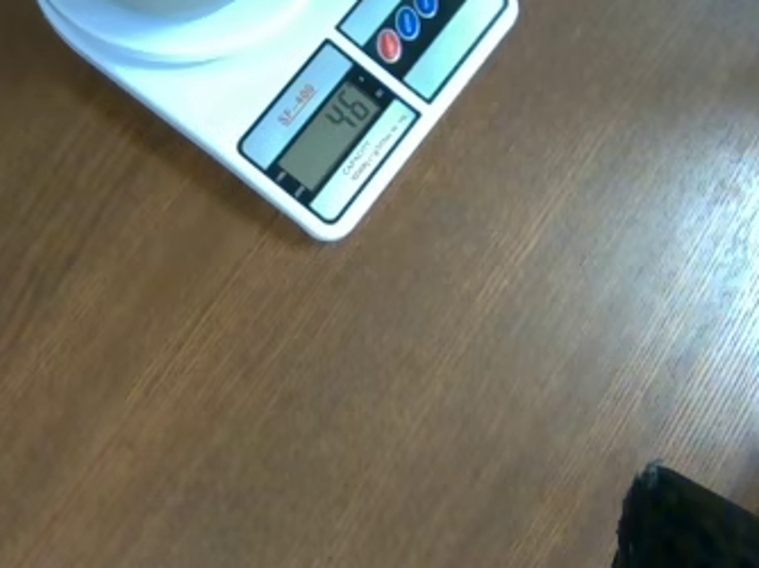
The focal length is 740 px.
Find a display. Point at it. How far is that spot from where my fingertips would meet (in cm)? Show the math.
Where the fingertips would meet: at (282, 501), depth ≈ 9.5 cm
Display: at (312, 157), depth ≈ 32.9 cm
Ahead = object depth - fingertip depth = 32.9 - 9.5 = 23.4 cm
Right of the fingertips ≈ 1.1 cm
Down from the fingertips ≈ -7.0 cm
Straight-line distance = sqrt(ahead^2 + right^2 + down^2) = sqrt(23.4^2 + 1.1^2 + (-7.0)^2) = 24.4 cm
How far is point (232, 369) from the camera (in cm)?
32.6
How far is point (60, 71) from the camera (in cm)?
35.5
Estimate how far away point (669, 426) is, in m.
0.33
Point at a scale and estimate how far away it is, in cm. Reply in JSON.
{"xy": [305, 80], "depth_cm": 33.3}
